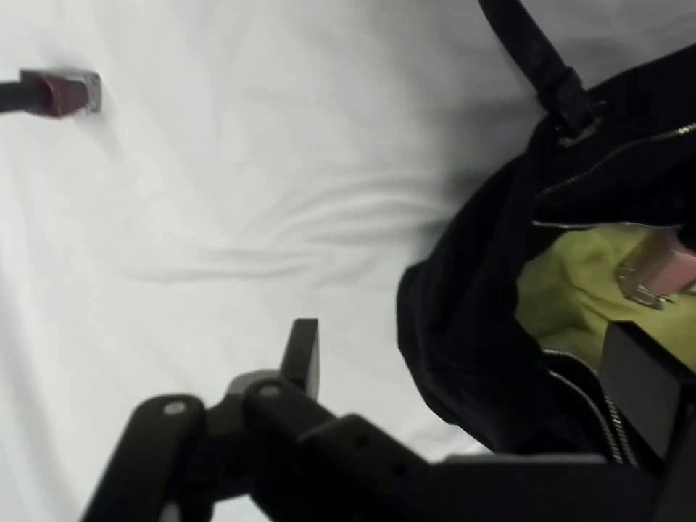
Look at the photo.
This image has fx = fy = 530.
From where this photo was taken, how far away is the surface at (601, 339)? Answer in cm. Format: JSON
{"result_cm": 31.7}
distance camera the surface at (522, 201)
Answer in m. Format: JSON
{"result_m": 0.224}
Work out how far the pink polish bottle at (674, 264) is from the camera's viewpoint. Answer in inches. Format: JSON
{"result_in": 11.3}
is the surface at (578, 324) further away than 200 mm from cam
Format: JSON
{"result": true}
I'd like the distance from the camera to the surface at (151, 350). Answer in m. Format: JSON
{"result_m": 0.444}
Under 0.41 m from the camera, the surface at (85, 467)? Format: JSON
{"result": false}
